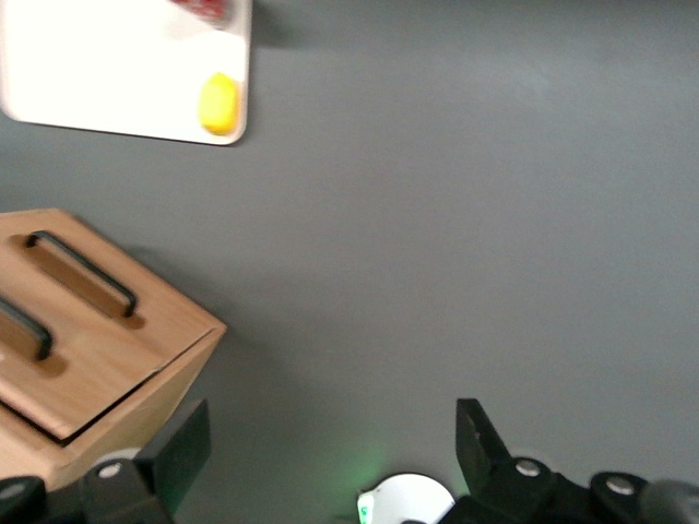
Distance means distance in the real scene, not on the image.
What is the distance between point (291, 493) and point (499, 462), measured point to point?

Approximately 29.7 in.

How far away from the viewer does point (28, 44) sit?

Approximately 23.9 in.

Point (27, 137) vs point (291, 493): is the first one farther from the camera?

No.

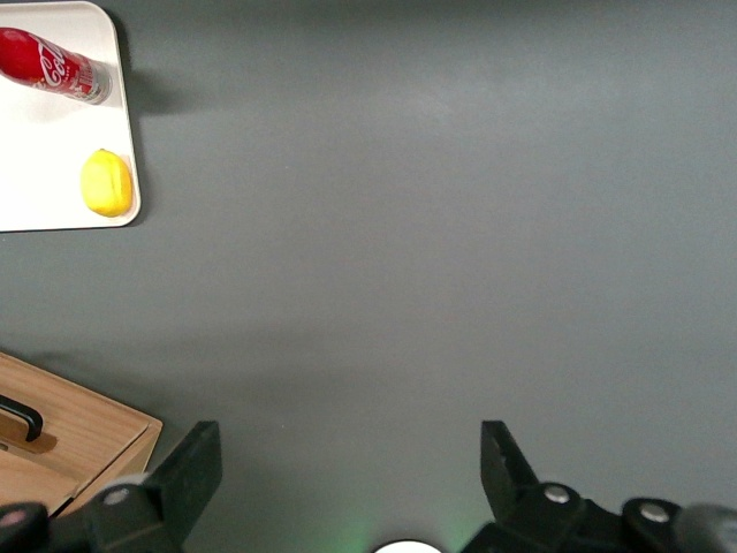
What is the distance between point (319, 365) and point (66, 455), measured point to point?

Approximately 12.3 in.

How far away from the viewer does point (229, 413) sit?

Approximately 25.1 in.

